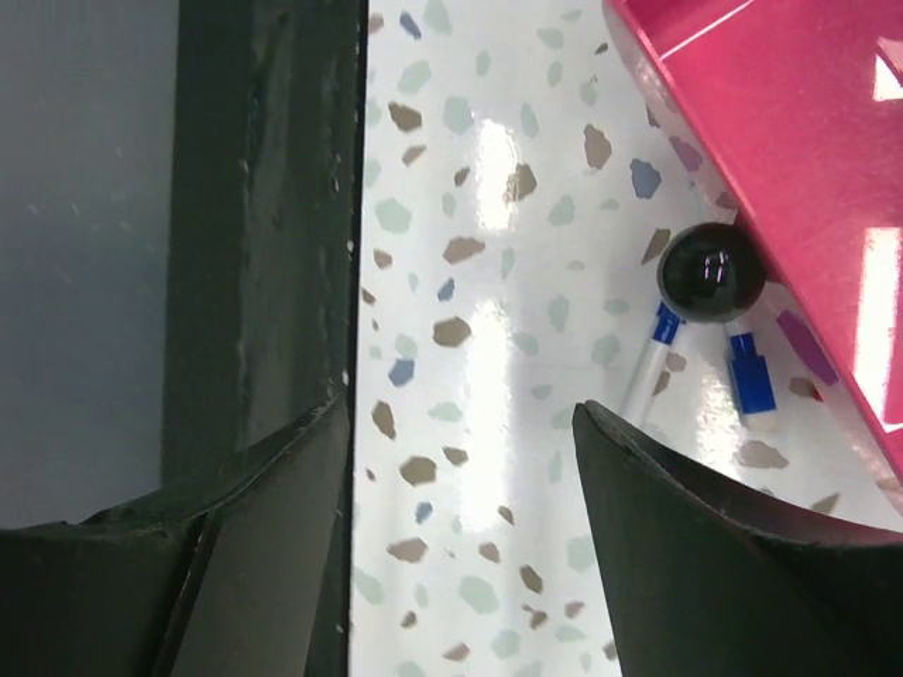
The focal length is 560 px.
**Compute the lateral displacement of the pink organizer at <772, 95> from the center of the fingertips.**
right by 9.8 centimeters

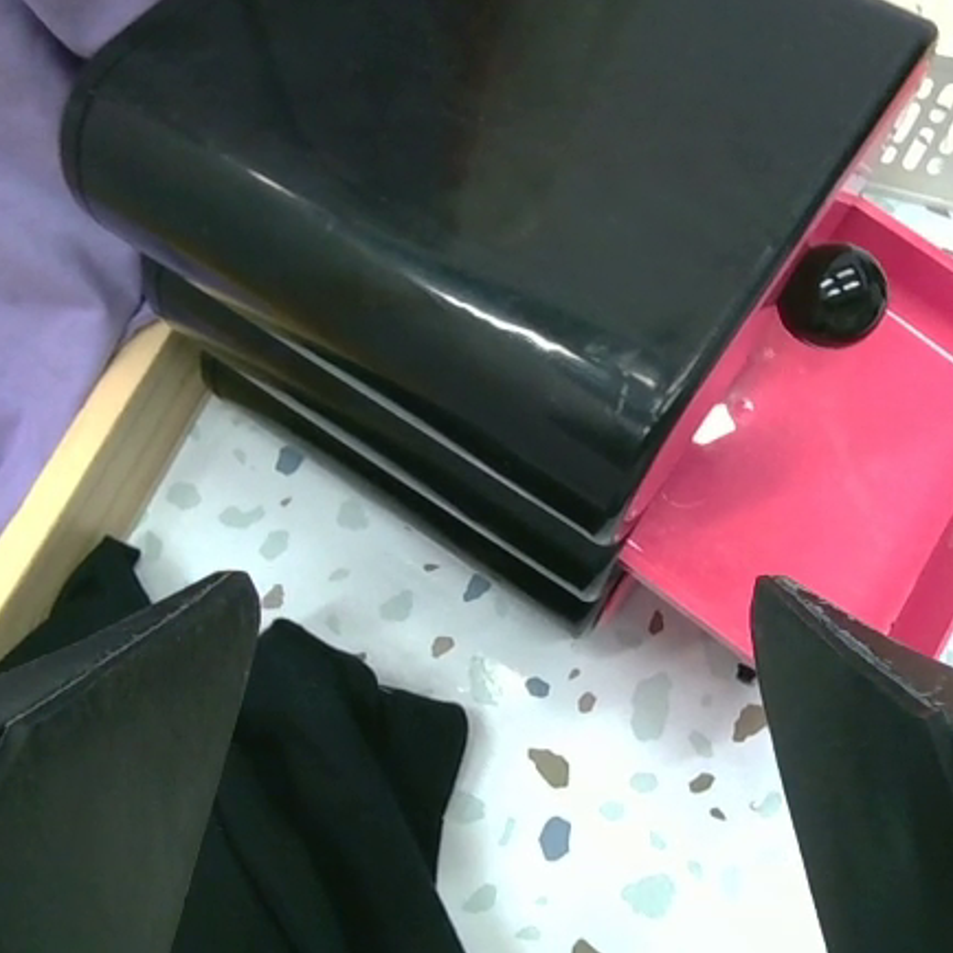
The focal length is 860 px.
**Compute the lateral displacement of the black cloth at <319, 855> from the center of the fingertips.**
left by 6.3 centimeters

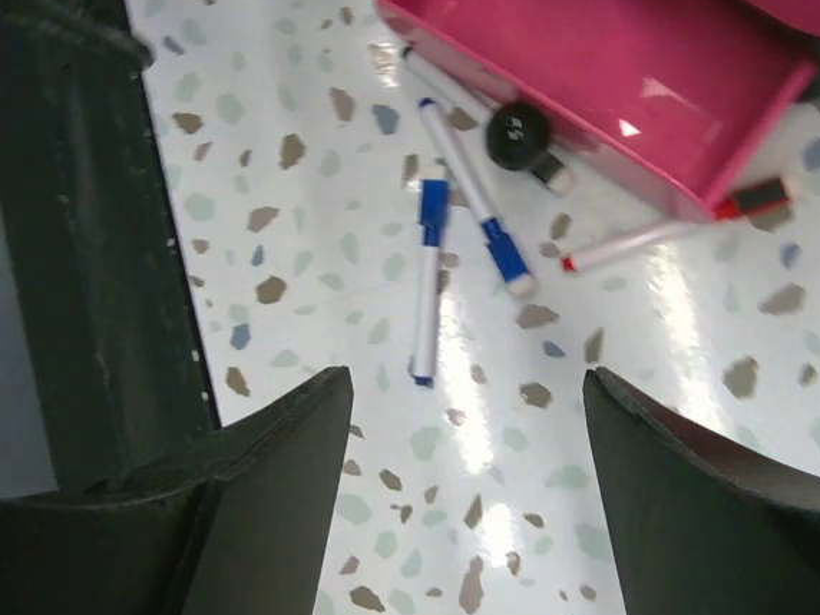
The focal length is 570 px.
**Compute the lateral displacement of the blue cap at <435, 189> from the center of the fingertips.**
left by 1.6 centimeters

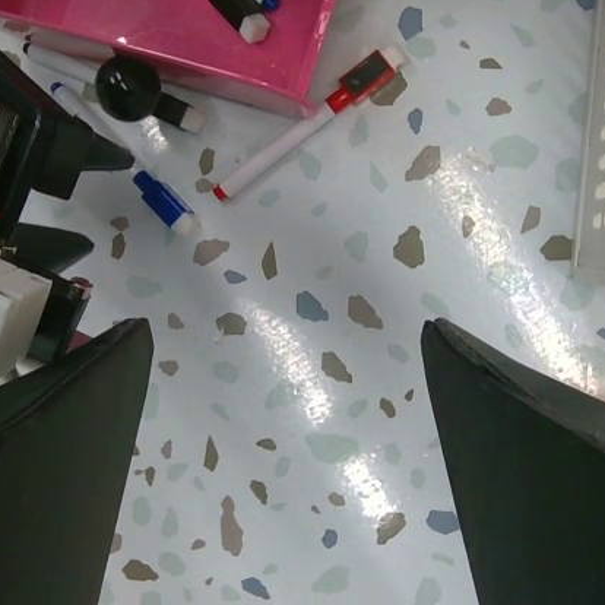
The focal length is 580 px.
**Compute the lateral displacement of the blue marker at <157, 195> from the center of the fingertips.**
left by 6.5 centimeters

